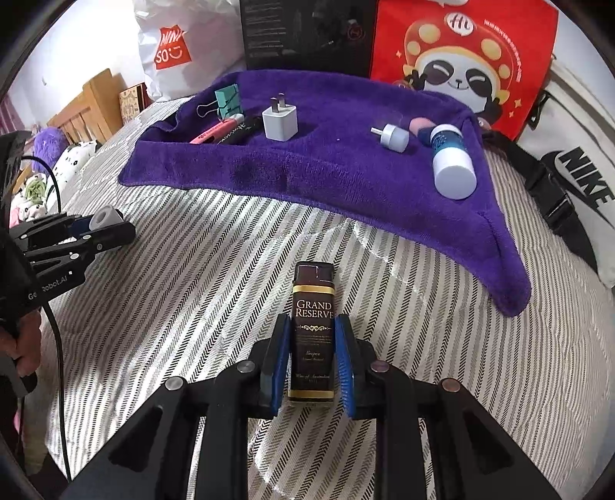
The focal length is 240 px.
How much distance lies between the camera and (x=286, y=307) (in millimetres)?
132

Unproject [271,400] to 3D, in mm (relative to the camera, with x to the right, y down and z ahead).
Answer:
(-13, 45, 67)

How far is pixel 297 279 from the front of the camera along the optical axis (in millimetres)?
130

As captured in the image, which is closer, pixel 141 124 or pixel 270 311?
pixel 270 311

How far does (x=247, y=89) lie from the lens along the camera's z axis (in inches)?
10.31

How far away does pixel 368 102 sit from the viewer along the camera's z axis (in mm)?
240

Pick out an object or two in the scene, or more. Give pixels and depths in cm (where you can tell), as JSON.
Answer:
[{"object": "dark brown lighter", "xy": [313, 334], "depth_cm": 11.4}, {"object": "wooden headboard", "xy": [82, 107]}]

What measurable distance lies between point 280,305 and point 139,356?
101 mm

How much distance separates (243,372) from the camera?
0.244ft

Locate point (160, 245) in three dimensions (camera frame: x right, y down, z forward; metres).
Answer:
(-0.117, -0.013, 0.154)

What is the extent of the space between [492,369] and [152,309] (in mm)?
225

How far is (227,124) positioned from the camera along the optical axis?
20.9 cm

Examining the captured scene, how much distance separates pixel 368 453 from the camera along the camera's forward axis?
0.293 ft

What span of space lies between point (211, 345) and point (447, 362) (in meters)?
0.136

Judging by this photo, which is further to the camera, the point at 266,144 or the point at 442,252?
the point at 266,144

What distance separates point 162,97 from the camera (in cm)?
30.9

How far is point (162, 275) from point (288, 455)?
0.455 feet
